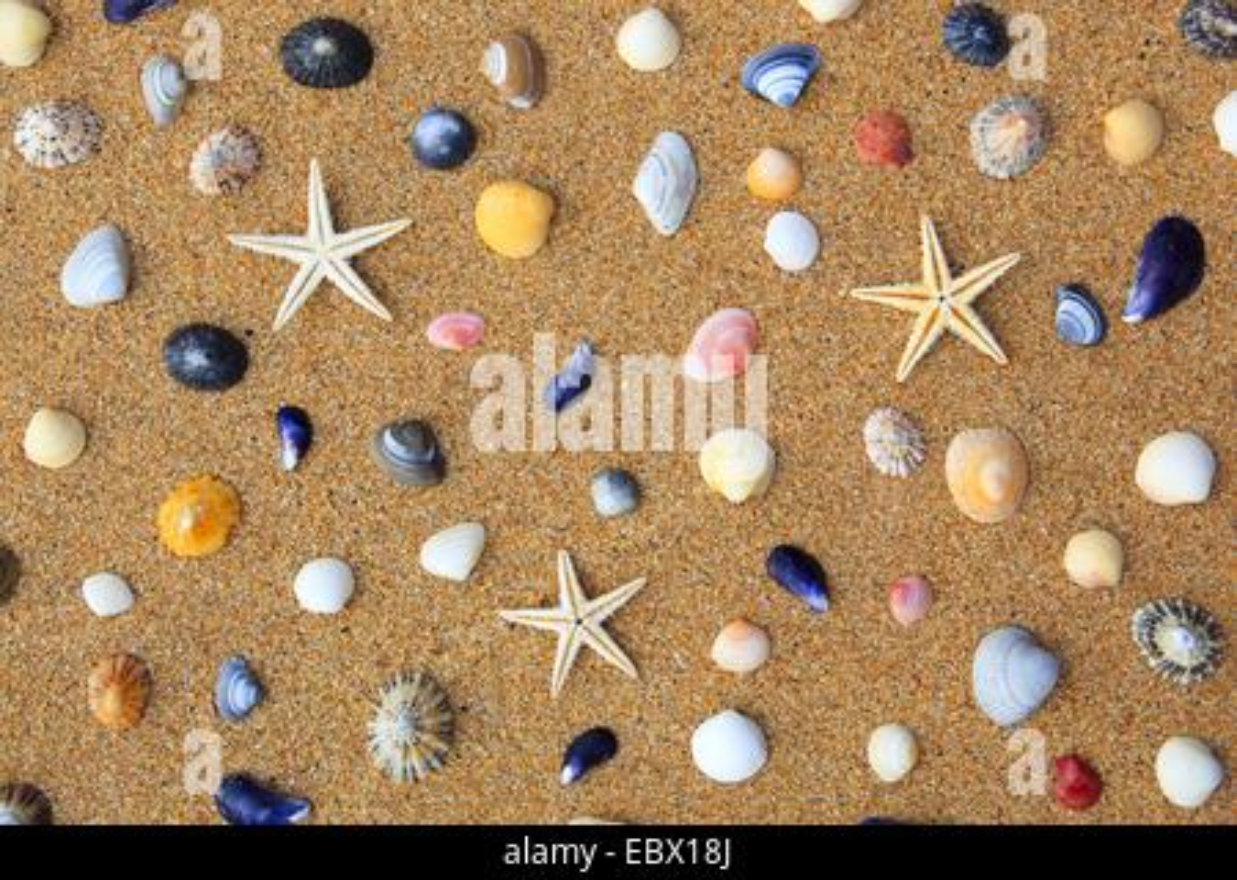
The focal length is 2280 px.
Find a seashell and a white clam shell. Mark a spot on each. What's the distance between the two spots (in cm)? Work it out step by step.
Seashell: at (1166, 270), depth ≈ 80.5 cm
White clam shell: at (666, 182), depth ≈ 80.9 cm
Offset across the image ≈ 17.9 cm
Depth offset = 80.9 − 80.5 = 0.4 cm
Straight-line distance = √(offset across the image² + depth offset²) = √(17.9² + 0.4²) = 17.9 cm
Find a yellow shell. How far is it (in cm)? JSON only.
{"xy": [988, 474], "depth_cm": 80.4}
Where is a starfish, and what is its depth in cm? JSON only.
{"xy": [322, 254], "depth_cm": 80.6}
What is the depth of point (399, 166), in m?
0.82
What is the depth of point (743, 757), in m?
0.81
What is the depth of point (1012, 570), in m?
0.82
